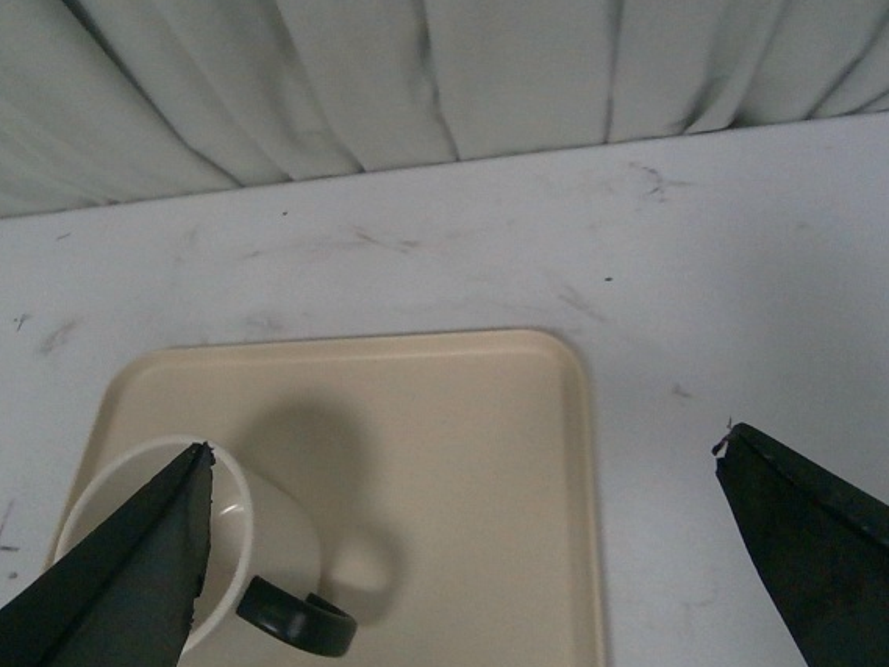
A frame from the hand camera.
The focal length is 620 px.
how far do I still have to push forward to be even with the handle
(in cm) Format: JSON Answer: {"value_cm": 7.0}
how far do I still have to push forward to be even with the mug
(in cm) Format: JSON Answer: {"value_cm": 8.8}
How far must the arm move sideways so the gripper is aligned with the handle? (in cm) Format: JSON Use signs: + is right. Answer: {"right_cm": -3.7}
to point at the mug how must the gripper move in left right and up down
(in cm) Format: JSON Count right and up as positive. Answer: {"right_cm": -6.0, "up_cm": -14.7}
